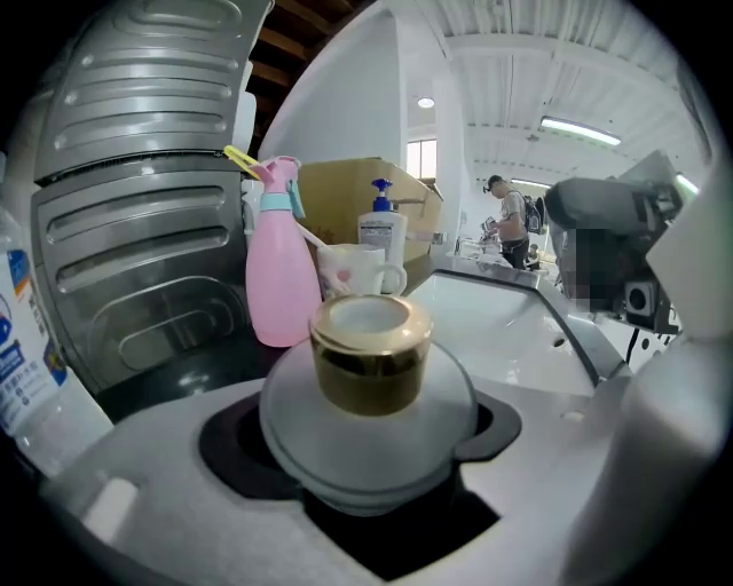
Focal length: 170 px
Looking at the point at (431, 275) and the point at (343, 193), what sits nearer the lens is the point at (343, 193).
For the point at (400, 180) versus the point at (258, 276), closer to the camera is the point at (258, 276).
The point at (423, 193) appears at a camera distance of 52 centimetres.
